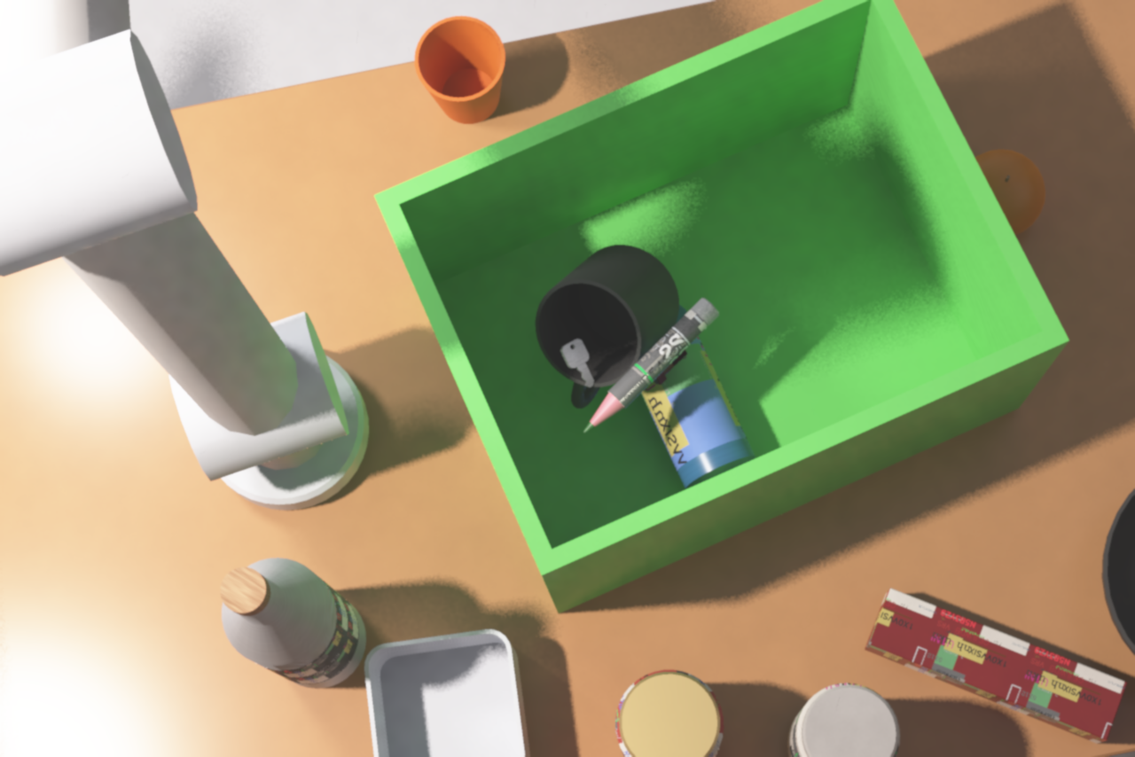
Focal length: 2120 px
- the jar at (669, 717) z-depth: 1.52 m
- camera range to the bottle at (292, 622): 1.45 m
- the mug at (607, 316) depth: 1.65 m
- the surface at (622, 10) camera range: 2.47 m
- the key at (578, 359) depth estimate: 1.58 m
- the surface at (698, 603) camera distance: 1.66 m
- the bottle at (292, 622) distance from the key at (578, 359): 0.30 m
